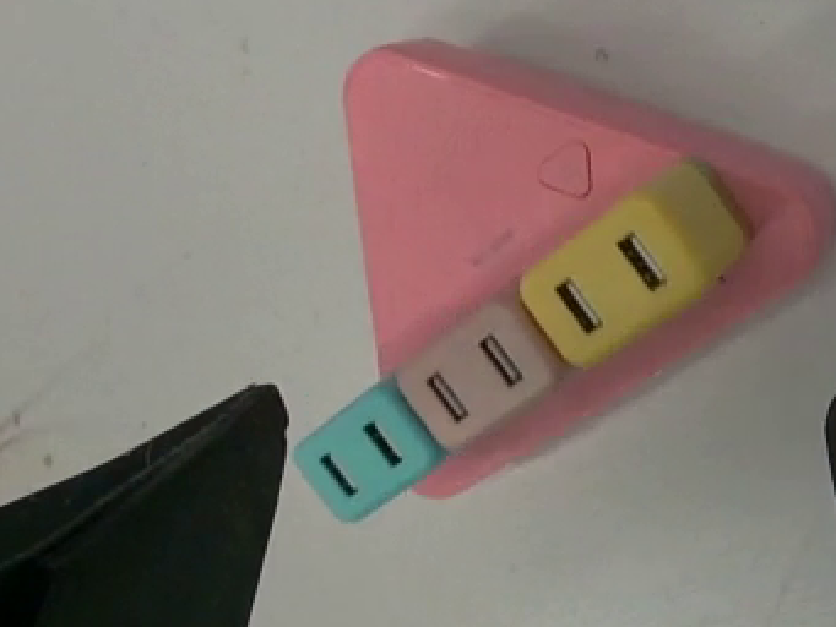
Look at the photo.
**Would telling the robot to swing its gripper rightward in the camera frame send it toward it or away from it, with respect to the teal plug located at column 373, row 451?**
away from it

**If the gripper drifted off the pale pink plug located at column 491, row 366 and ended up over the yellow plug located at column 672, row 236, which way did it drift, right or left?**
right

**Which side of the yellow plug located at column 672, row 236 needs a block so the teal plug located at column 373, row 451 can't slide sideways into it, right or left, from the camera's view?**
left

